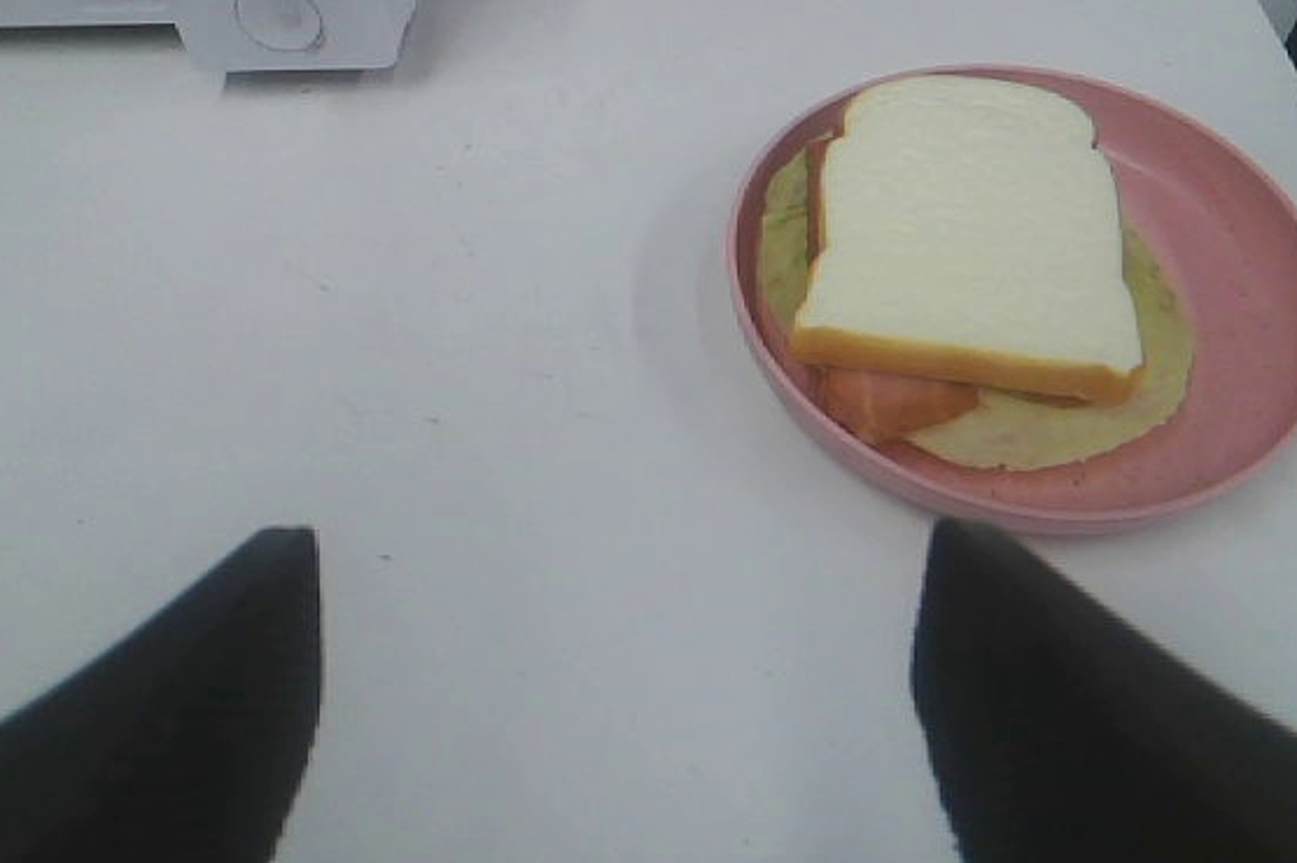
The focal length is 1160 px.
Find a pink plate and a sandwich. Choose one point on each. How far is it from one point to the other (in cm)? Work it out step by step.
Pink plate: pixel (1237, 250), depth ~ 44.0 cm
Sandwich: pixel (969, 297), depth ~ 38.1 cm
Offset across the image ~ 11.8 cm
Depth offset = 44.0 - 38.1 = 5.9 cm
Total distance = sqrt(offset across the image**2 + depth offset**2) = sqrt(11.8**2 + 5.9**2) = 13.2 cm
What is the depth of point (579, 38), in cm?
55.7
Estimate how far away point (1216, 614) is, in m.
0.36
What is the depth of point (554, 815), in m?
0.33
